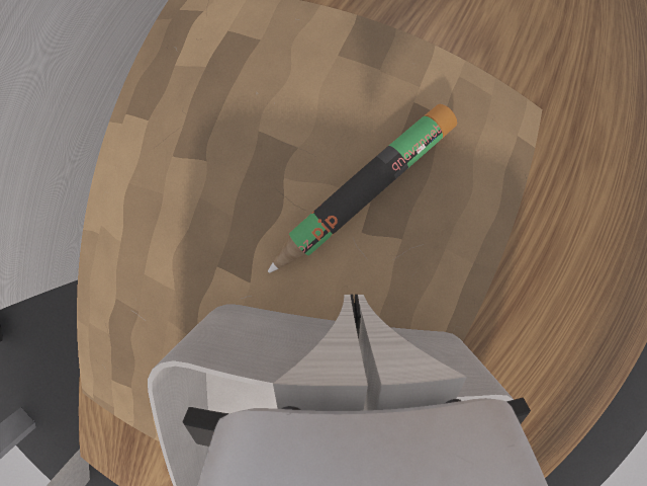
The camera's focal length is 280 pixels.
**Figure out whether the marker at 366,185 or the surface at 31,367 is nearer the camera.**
The marker at 366,185

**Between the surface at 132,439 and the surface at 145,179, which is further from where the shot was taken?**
The surface at 132,439

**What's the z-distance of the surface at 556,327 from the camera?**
18.3 cm

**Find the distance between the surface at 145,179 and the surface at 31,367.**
230.0 cm

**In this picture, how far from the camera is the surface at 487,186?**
16.8 cm

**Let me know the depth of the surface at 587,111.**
15.5 cm

